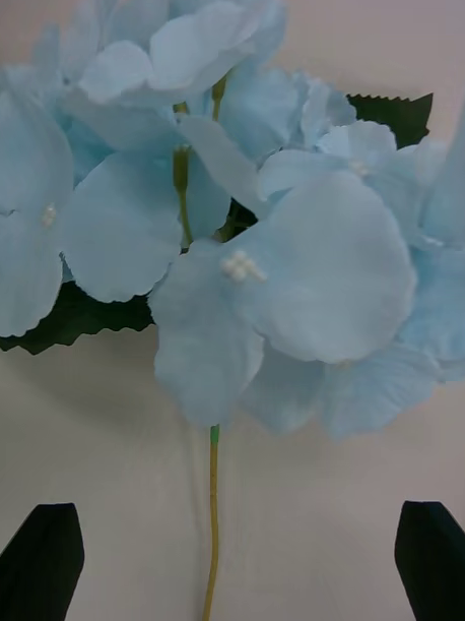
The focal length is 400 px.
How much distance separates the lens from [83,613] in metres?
0.180

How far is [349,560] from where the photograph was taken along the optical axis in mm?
192

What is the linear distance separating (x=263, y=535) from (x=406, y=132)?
0.196m

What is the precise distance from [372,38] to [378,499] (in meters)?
0.210

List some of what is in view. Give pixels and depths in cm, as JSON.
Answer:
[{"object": "thin stem", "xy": [214, 531], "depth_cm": 18.4}]

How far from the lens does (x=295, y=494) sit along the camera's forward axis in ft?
0.611

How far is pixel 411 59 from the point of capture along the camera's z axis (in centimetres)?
17.5

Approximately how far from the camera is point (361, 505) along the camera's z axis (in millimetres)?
190

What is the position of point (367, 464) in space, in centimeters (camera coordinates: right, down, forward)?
(6.4, 7.4, 18.9)

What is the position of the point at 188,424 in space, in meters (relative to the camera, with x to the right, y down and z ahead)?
(-0.020, 0.051, 0.178)

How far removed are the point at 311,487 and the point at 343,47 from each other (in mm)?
197

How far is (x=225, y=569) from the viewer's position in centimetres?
18.6

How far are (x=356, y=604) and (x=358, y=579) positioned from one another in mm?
13

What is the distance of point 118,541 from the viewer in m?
0.179

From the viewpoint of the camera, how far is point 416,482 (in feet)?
0.630
